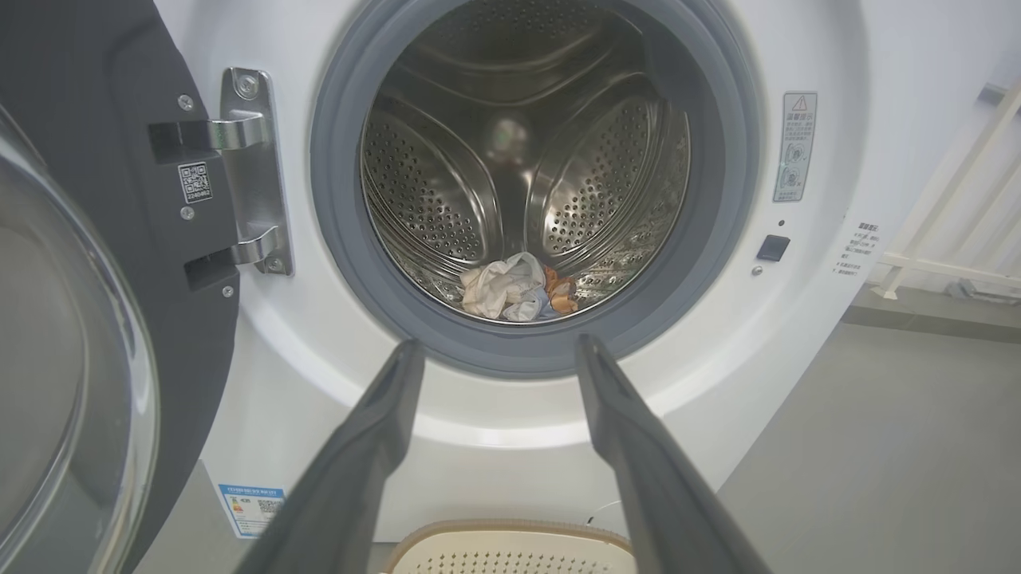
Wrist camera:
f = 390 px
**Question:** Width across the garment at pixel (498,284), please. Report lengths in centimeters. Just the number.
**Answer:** 5.0

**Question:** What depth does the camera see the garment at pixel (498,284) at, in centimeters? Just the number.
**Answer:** 45.9

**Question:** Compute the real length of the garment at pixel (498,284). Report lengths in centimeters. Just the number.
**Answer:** 10.1

